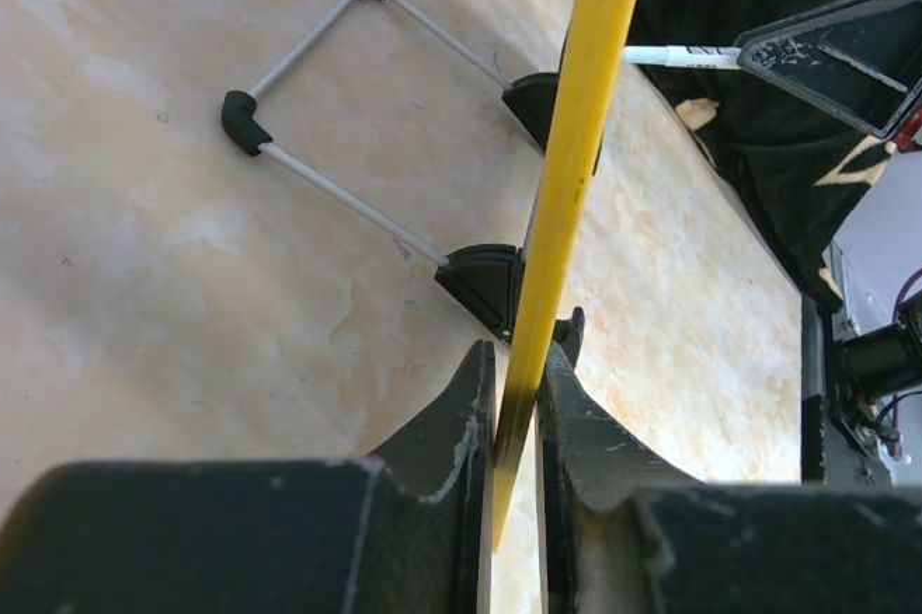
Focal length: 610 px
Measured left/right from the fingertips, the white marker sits 3in right.
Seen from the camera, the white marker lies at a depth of 12in.
